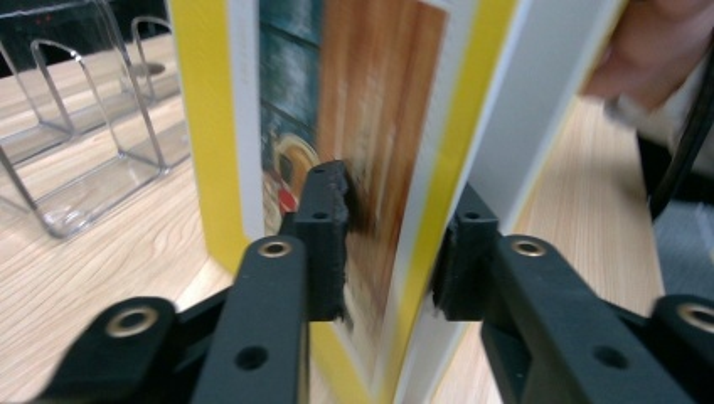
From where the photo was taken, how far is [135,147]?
28.0 centimetres

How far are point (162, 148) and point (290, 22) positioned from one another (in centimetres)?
24.0

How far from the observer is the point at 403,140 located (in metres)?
0.081

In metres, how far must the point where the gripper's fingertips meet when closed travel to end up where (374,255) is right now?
0.015

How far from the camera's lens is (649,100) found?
215 mm

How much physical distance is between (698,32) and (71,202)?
1.184ft

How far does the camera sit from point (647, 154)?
1.179 ft

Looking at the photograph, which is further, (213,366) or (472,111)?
(472,111)

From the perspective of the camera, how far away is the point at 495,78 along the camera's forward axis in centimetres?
6.5

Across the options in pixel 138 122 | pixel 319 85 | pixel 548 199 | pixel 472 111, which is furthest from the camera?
pixel 548 199

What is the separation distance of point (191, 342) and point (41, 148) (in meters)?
0.314

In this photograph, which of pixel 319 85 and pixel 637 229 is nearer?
pixel 319 85

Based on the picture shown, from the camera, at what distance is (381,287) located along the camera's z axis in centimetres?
10.2

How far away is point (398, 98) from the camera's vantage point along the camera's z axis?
0.079 m

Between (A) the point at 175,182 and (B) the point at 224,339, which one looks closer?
(B) the point at 224,339

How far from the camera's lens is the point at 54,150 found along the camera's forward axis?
11.09 inches

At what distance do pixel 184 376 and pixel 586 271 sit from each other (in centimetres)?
24.2

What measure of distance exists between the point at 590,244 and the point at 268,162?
0.735 feet

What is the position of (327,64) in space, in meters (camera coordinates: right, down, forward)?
(-0.008, -0.036, 0.095)

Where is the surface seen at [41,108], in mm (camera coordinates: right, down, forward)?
(-256, -76, 294)

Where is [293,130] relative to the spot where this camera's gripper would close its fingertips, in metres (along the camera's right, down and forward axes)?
(-0.030, -0.031, 0.005)

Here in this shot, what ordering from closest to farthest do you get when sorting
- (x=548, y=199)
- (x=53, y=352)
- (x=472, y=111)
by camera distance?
(x=472, y=111), (x=53, y=352), (x=548, y=199)

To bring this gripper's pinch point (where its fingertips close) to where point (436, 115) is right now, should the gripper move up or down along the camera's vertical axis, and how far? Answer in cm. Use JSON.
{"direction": "up", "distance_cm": 2.5}

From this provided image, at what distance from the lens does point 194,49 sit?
0.139 meters

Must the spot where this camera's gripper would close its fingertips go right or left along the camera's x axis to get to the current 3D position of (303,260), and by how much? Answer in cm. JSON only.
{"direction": "left", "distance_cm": 2.0}

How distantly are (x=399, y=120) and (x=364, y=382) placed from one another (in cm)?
10.3

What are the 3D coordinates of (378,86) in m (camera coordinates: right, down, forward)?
(0.005, -0.026, 0.084)
